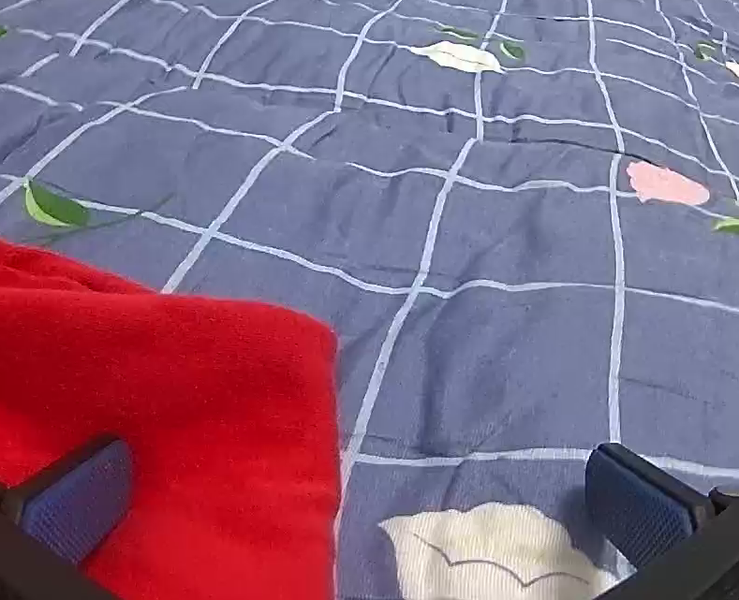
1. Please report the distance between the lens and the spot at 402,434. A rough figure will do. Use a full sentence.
Seen from the camera, the spot at 402,434 lies at a depth of 18 cm.
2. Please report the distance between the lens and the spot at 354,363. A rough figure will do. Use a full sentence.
Seen from the camera, the spot at 354,363 lies at a depth of 19 cm.
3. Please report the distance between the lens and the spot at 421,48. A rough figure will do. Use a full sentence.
Seen from the camera, the spot at 421,48 lies at a depth of 37 cm.
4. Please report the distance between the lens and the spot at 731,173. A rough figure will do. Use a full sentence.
Seen from the camera, the spot at 731,173 lies at a depth of 31 cm.
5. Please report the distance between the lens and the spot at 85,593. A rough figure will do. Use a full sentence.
Seen from the camera, the spot at 85,593 lies at a depth of 6 cm.
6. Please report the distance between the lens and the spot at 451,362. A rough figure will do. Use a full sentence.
Seen from the camera, the spot at 451,362 lies at a depth of 20 cm.
